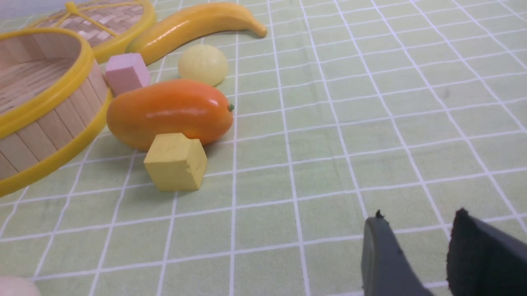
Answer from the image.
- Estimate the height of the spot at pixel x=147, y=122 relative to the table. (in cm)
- It's 3.8 cm up.
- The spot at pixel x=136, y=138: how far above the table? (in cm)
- It's 2.4 cm up.
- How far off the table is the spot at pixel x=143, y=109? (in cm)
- Its height is 4.6 cm.
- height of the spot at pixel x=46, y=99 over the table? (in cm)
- Its height is 5.8 cm.
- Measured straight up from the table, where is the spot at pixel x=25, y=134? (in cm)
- It's 4.2 cm up.
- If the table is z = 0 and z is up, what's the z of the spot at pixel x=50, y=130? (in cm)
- Its height is 3.3 cm.
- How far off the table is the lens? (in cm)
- It's 20.8 cm up.
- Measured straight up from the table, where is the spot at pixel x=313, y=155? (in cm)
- It's 0.0 cm up.
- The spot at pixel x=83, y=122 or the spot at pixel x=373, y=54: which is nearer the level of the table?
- The spot at pixel x=373, y=54 is lower.
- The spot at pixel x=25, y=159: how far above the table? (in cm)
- It's 2.2 cm up.
